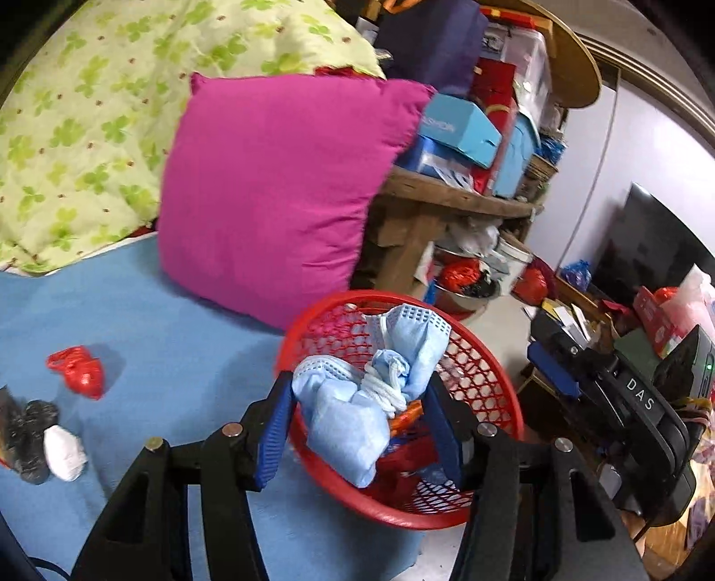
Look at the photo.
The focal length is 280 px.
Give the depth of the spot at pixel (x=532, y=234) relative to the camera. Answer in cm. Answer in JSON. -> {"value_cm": 180}
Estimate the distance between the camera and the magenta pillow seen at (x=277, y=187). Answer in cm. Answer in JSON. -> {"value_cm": 27}
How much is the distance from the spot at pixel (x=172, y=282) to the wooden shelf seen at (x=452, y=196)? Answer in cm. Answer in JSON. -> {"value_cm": 56}
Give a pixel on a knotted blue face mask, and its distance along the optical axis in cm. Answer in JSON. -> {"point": [358, 402], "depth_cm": 10}
